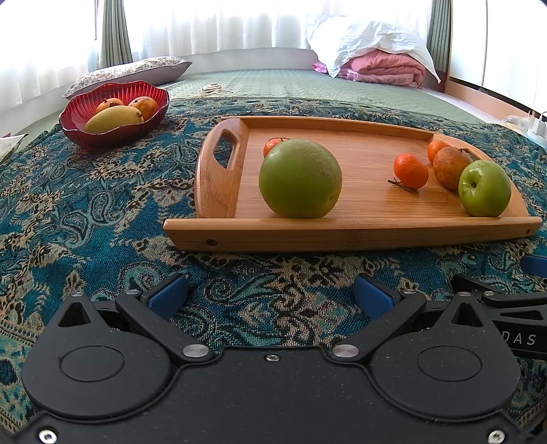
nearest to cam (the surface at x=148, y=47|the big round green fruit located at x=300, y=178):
The big round green fruit located at x=300, y=178.
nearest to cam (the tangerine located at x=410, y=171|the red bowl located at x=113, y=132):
The tangerine.
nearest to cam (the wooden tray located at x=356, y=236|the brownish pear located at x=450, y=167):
The wooden tray.
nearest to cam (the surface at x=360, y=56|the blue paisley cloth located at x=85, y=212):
The blue paisley cloth located at x=85, y=212.
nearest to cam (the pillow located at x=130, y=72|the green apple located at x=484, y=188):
The green apple.
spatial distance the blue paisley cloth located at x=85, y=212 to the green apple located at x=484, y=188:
0.38 meters.
